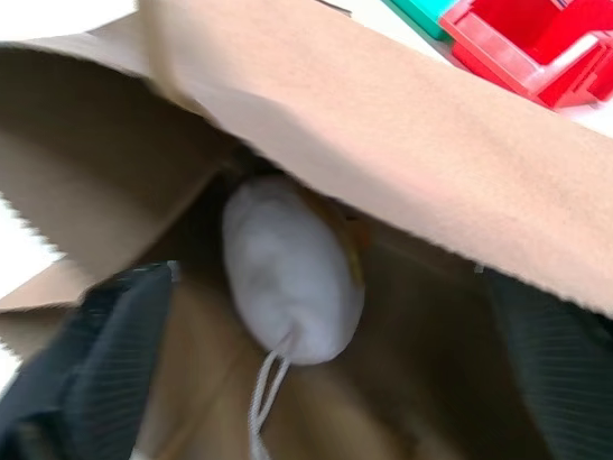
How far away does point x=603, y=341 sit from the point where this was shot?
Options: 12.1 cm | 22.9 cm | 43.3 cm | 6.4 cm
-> 6.4 cm
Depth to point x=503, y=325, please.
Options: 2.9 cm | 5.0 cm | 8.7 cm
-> 8.7 cm
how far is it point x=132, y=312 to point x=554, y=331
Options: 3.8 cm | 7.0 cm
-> 7.0 cm
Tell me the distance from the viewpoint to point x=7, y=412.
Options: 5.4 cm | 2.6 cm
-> 5.4 cm
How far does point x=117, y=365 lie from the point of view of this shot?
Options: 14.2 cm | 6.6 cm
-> 6.6 cm
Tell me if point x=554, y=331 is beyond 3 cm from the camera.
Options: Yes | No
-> Yes
